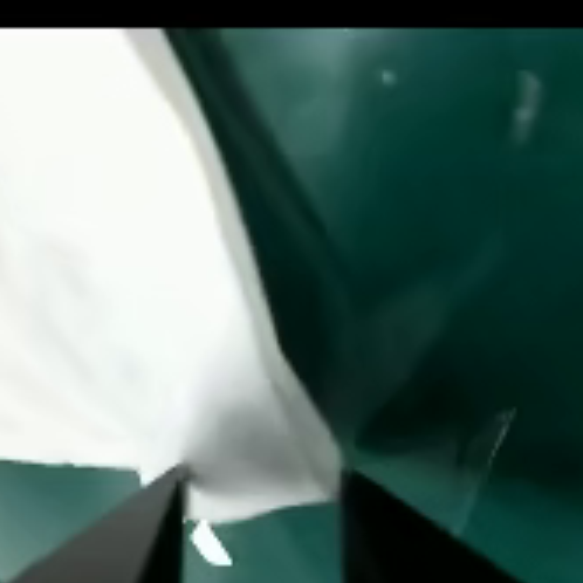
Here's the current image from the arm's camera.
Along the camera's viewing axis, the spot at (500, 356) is 5.3in out.
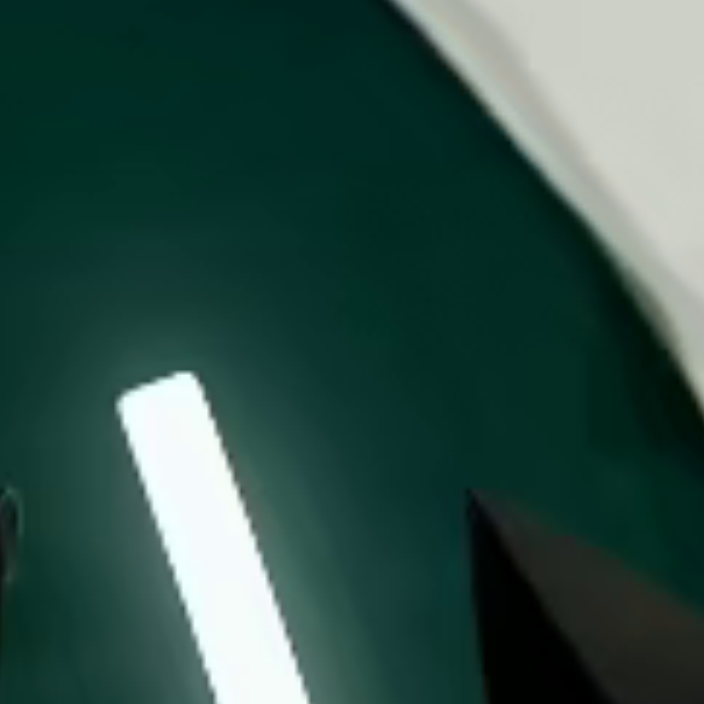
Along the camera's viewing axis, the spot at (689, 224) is 15.2in out.
